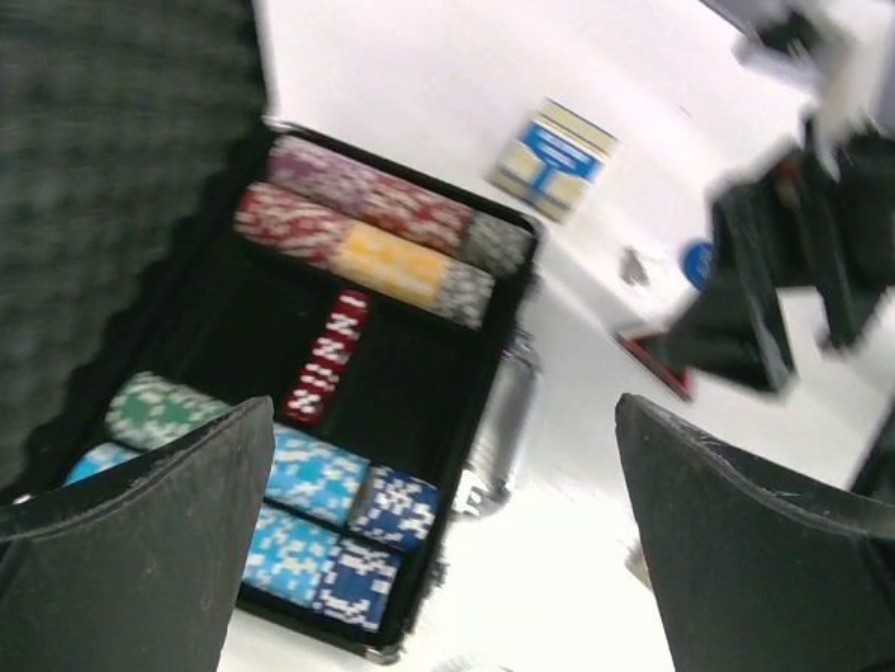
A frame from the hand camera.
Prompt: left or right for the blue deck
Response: right

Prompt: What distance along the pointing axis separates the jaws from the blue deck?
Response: 0.326 meters

